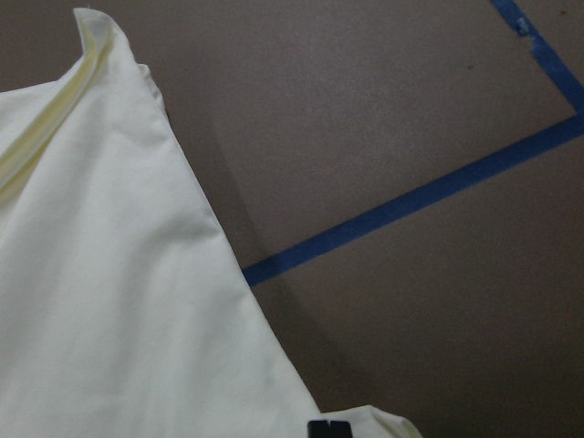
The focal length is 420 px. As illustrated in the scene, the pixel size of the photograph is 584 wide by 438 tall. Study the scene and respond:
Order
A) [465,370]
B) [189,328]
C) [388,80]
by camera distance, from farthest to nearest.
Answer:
[388,80], [189,328], [465,370]

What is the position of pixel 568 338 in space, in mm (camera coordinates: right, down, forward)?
(112, 49, 171)

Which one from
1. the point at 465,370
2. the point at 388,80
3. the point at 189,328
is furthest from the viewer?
the point at 388,80

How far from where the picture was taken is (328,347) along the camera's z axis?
18.8 centimetres

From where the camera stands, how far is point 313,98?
22.8cm

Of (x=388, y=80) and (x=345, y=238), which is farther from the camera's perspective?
(x=388, y=80)

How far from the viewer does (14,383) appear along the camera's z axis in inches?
8.22

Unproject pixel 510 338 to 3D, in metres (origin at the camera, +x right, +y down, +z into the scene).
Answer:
(0.090, 0.051, 0.175)

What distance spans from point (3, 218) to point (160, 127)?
103 millimetres

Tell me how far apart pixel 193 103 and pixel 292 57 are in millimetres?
62

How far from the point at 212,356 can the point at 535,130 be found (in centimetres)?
18.3

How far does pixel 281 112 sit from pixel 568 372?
178 mm

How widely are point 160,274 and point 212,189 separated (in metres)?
0.051

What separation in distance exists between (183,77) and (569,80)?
0.204 meters

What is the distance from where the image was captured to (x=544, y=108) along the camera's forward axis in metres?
0.201

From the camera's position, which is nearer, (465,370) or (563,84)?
(465,370)

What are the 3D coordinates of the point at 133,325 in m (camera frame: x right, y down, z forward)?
(-0.077, 0.052, 0.205)

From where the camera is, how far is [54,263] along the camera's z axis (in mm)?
221

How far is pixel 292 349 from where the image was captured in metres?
0.191

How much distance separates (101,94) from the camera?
24.6 cm

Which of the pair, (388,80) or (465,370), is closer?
(465,370)

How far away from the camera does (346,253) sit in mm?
199

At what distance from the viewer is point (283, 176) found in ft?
0.714
